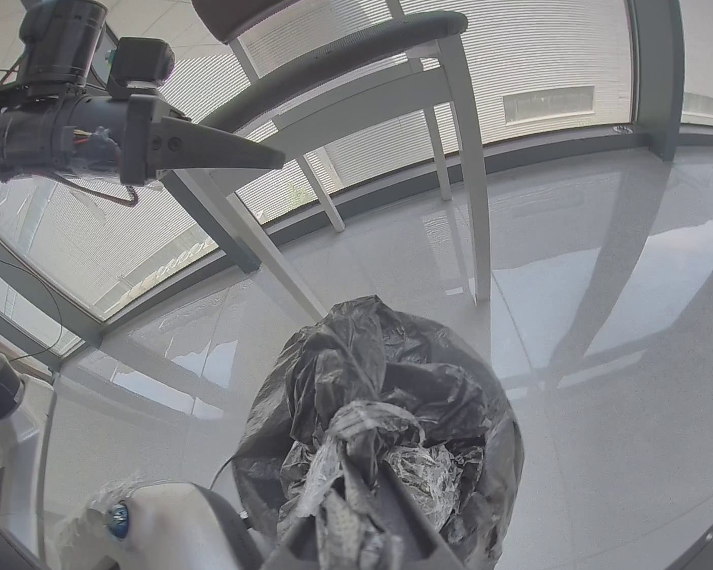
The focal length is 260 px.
Tell me the distance from the viewpoint to the spot at 475,501. Report lengths in cm. Roughly is fine. In camera coordinates, the spot at 475,501 has a depth of 11 centimeters.
Which is farther away in this picture, the spot at 491,357 or the spot at 239,421? As for the spot at 491,357 and the spot at 239,421, the farther away is the spot at 239,421.
Camera distance of the spot at 527,510? Report lengths in cm. Roughly is fine. Relative to the camera, the spot at 527,510 sits at a depth of 23 centimeters.
depth from camera for the spot at 150,497
Report lengths in cm. Roughly is fine. The distance between the lens and the spot at 150,497 is 19 centimeters.
I want to know how far the spot at 239,421 is from the spot at 527,510. Report lengths in cm. Roughly is fine. The distance of the spot at 239,421 from the spot at 527,510 is about 57 centimeters.
From this vantage point, how far off is the spot at 512,217? Report lengths in cm. Roughly is fine. Relative to the camera, the spot at 512,217 sits at a depth of 59 centimeters.
depth of the spot at 167,408
Report lengths in cm. Roughly is fine. In camera coordinates, the spot at 167,408 has a depth of 63 centimeters.
Estimate the true distance between the spot at 150,497 and the spot at 491,357. Report lengths in cm. Roughly is fine. The straight-line distance between the spot at 150,497 and the spot at 491,357 is 53 centimeters.
